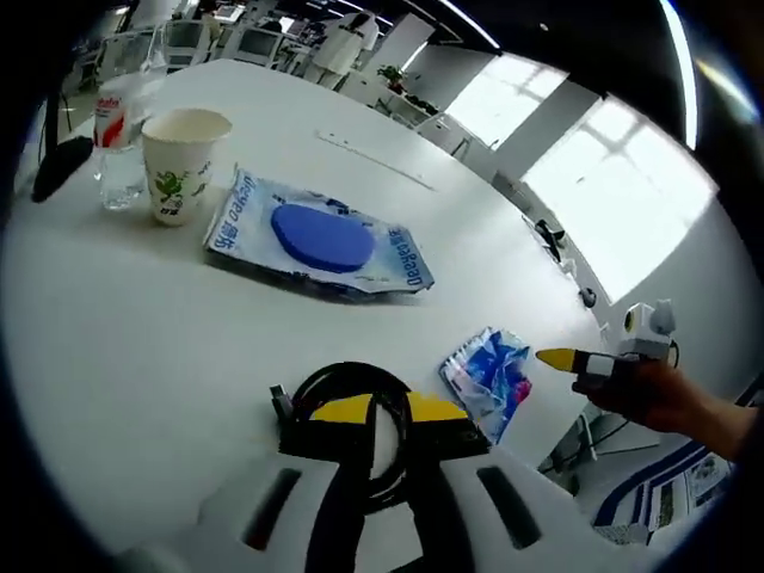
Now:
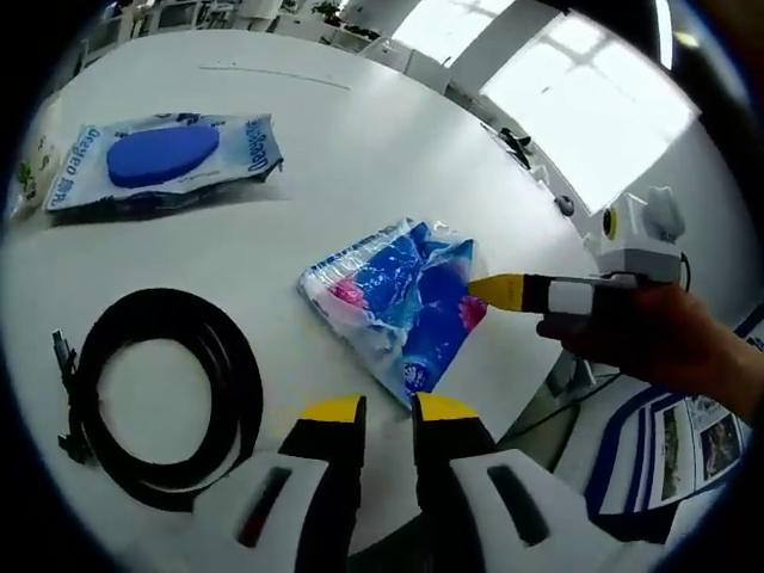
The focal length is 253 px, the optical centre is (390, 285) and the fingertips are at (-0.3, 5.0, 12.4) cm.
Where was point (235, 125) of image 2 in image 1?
[380, 230]
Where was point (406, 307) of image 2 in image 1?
[501, 386]
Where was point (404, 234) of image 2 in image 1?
[487, 338]
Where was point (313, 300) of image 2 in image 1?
[451, 380]
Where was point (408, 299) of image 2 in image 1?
[501, 381]
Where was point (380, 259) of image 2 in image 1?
[479, 356]
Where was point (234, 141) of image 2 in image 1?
[385, 248]
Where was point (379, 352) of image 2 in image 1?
[485, 413]
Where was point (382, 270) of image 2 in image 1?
[482, 363]
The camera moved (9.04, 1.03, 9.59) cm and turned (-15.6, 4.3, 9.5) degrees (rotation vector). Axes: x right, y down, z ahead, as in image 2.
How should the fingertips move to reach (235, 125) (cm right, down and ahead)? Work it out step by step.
Match in image 1: (380, 230)
Lens distortion: too large to triangulate
Estimated depth ≈ 15.9 cm
Right of the camera ≈ -13.7 cm
Down from the camera ≈ -14.1 cm
From the fingertips = (right, down, depth) - fingertips = (-13.7, -14.1, 15.9) - (-0.3, 5.0, 12.4) = (-13.4, -19.1, 3.5) cm
Would closing now pinch that exact spot? no
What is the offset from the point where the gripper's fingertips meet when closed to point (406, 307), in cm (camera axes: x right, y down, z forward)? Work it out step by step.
Match in image 1: (501, 386)
Lens distortion: too large to triangulate
Estimated depth ≈ 16.1 cm
Right of the camera = (x - centre x) · depth / focal length = (406 - 390) · 16.1 / 253 = 1.0 cm
Down from the camera = (y - centre y) · depth / focal length = (307 - 285) · 16.1 / 253 = 1.4 cm
From the fingertips = (right, down, depth) - fingertips = (1.0, 1.4, 16.1) - (-0.3, 5.0, 12.4) = (1.3, -3.6, 3.7) cm
Would closing now pinch that exact spot? no
